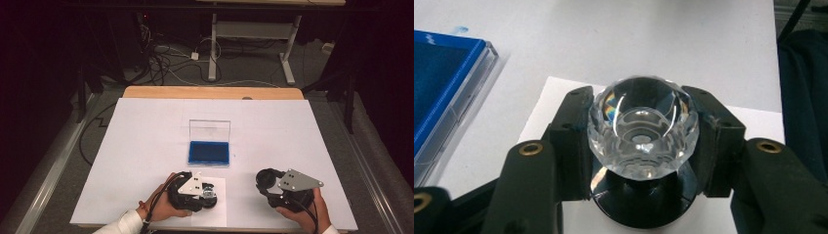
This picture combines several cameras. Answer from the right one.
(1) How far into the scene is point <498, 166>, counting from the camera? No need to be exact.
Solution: 14 cm
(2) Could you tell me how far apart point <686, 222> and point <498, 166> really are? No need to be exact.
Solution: 10 cm
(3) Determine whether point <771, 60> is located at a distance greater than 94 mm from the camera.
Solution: yep
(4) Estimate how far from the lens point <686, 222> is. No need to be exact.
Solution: 12 cm
